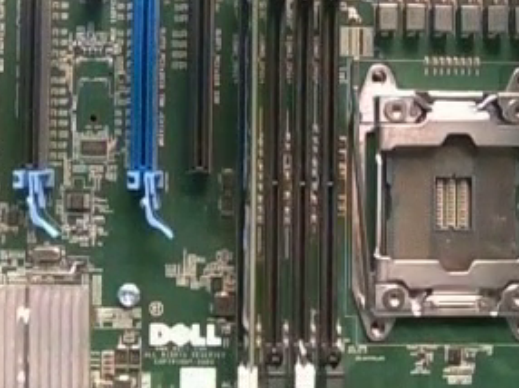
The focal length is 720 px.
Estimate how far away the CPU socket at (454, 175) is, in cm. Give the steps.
True span ≈ 8.5 cm
Endpoints: (454, 91), (454, 316)
Span in pixels = 316 - 91 = 225 px
Distance from the camera = focal length * true span / span in pixels = 720 * 8.5 / 225 = 27.2 cm
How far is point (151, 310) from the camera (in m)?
0.269
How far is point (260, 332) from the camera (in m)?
0.266
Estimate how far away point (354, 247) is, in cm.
27.0
